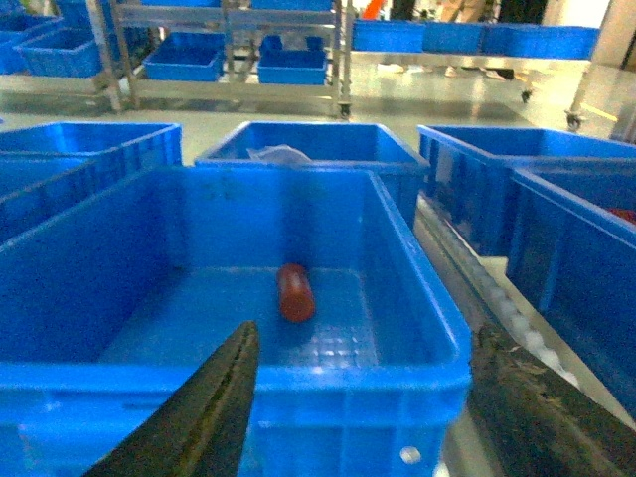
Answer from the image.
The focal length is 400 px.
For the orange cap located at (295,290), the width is 40 millimeters.
